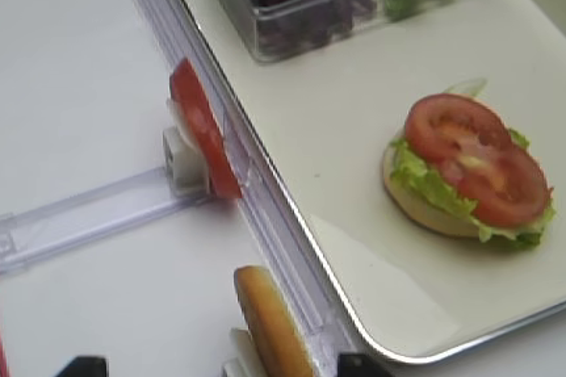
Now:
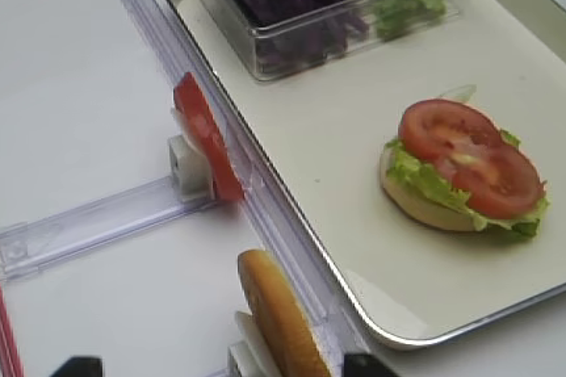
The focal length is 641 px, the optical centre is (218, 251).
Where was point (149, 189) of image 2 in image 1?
[141, 180]
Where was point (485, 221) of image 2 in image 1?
[489, 232]
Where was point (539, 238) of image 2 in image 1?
[543, 247]
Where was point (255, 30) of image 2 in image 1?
[257, 10]
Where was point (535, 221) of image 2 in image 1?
[540, 230]
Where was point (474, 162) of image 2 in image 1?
[481, 165]
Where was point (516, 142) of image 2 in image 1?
[525, 143]
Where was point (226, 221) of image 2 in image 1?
[222, 217]
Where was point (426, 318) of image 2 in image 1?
[424, 333]
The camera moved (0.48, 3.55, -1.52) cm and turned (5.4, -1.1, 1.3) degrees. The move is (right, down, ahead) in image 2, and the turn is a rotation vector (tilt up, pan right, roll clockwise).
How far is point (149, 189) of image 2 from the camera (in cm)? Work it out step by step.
Match in image 1: (141, 180)
Lens distortion: small
With the camera's turn undone = (141, 180) rotated by (-5.4, 1.1, -1.3) degrees = (153, 242)
Disparity in y = 242 - 189 = 53 px
Pixels from centre = 242 - 251 = -9 px
Depth = (focal length * move down - pixels from centre * move ahead) / disparity = (641 * 3.55 - (-9) * (-1.52)) / 53 = (2275.55 - 13.68) / 53 = 2261.87 / 53 = 42.7 cm
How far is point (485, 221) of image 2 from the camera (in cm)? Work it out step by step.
Match in image 1: (489, 232)
Lens distortion: small
With the camera's turn undone = (489, 232) rotated by (-5.4, 1.1, -1.3) degrees = (504, 286)
Disparity in y = 286 - 221 = 65 px
Pixels from centre = 286 - 251 = 35 px
Depth = (focal length * move down - pixels from centre * move ahead) / disparity = (641 * 3.55 - 35 * (-1.52)) / 65 = (2275.55 - (-53.2)) / 65 = 2328.75 / 65 = 35.8 cm
